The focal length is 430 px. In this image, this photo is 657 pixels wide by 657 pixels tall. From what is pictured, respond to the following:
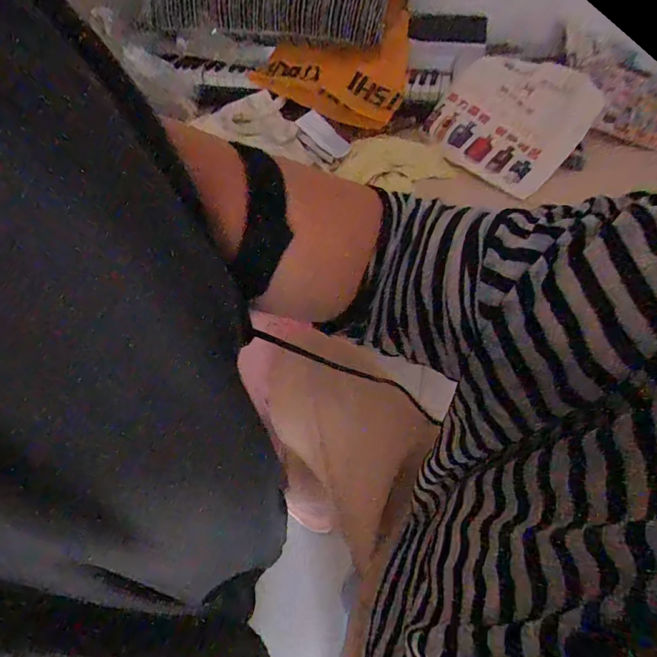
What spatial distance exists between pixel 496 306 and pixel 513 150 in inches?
34.31

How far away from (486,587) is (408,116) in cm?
102.6

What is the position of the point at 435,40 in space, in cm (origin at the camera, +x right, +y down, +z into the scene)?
(27.9, -75.0, 112.6)

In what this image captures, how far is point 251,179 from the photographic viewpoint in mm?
208

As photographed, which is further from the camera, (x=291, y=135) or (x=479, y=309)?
(x=291, y=135)

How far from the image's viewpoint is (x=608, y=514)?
188 mm

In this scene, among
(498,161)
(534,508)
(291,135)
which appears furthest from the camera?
(291,135)

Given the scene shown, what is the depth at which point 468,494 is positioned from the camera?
0.263 meters

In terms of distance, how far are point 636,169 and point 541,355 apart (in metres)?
1.092

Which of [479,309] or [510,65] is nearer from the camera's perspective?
[479,309]

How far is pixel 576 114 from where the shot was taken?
3.281 feet

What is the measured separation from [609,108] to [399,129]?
0.482m

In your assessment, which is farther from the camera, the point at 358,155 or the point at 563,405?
the point at 358,155

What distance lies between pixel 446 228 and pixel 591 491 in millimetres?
152

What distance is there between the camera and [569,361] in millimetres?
202

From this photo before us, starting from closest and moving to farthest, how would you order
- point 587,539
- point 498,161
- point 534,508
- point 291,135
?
1. point 587,539
2. point 534,508
3. point 498,161
4. point 291,135

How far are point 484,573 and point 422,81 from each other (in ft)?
3.725

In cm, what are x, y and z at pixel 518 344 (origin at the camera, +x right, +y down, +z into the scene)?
(9.4, 0.8, 21.4)

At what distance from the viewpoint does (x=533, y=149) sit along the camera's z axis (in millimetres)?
943

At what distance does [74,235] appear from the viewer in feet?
0.700

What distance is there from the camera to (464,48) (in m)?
1.106

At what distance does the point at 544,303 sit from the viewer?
7.96 inches

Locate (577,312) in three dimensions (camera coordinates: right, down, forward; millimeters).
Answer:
(114, -7, 197)
